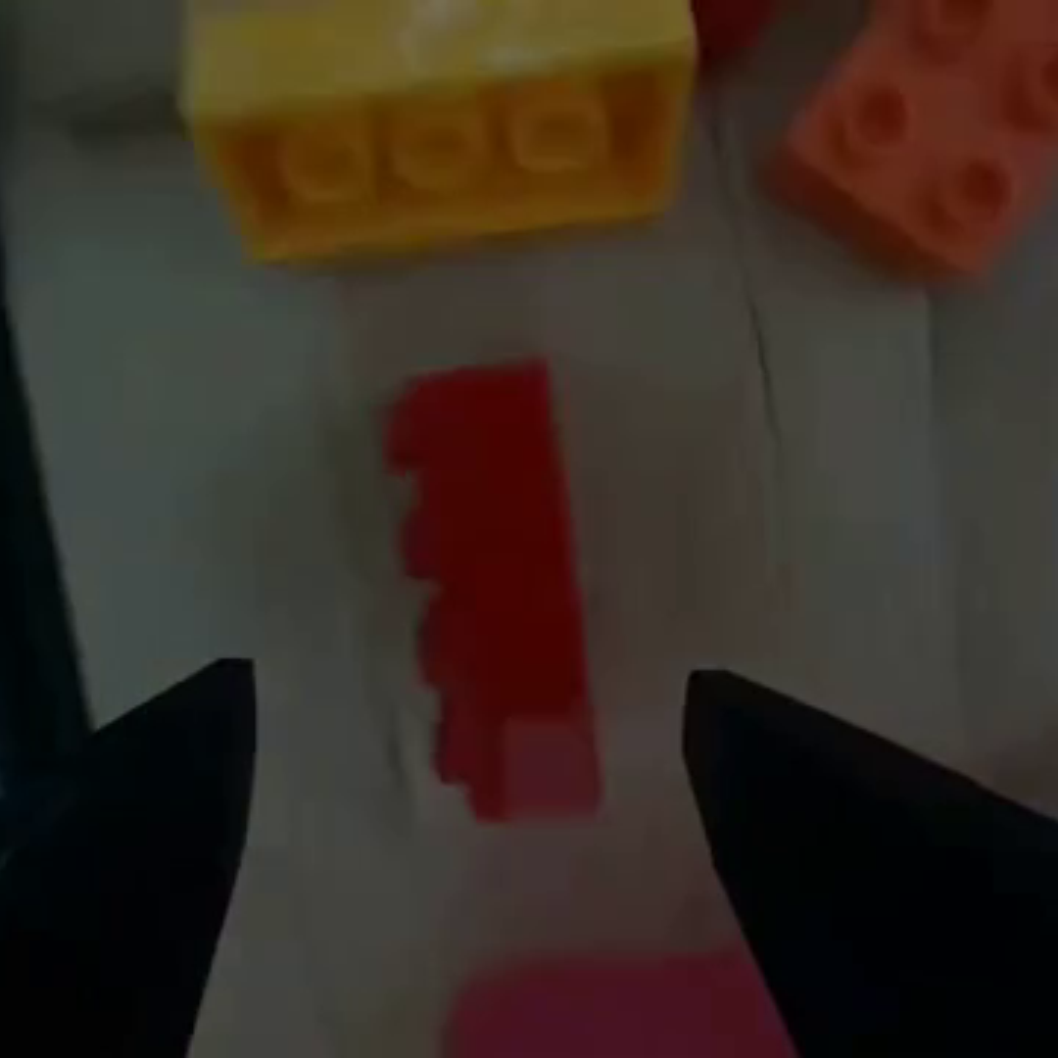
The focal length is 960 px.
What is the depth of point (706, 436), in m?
0.155
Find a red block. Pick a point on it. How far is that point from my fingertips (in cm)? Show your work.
Where the fingertips would meet: pixel (485, 698), depth ≈ 10.9 cm
Red block: pixel (471, 430), depth ≈ 12.8 cm
Forward = object depth − fingertip depth = 12.8 − 10.9 = 1.9 cm
Right of the fingertips ≈ 0.0 cm
Down from the fingertips ≈ -3.3 cm
Distance = √(forward² + right² + down²) = √(1.9² + 0.0² + (-3.3)²) = 3.8 cm
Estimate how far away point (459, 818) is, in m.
0.172
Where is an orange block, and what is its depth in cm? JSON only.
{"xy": [974, 86], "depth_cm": 12.4}
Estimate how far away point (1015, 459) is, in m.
0.150
